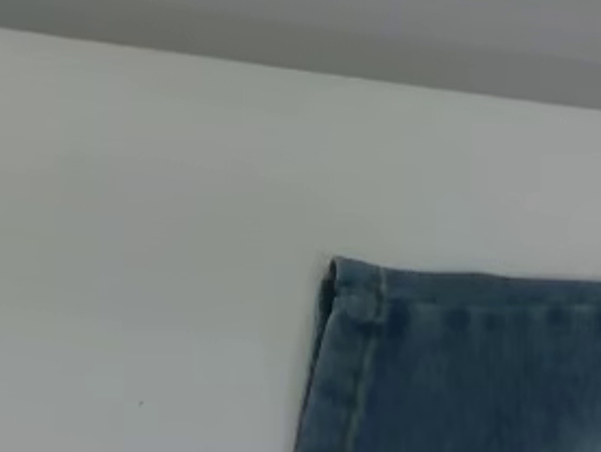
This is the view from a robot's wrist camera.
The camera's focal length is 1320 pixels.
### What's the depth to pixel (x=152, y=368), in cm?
45.7 cm

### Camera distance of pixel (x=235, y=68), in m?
0.530 m

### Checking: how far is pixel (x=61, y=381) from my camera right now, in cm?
44.9 cm

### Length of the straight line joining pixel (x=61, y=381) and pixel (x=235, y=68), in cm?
15.1 cm

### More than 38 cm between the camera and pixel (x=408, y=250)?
yes

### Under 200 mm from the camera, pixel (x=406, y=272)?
no

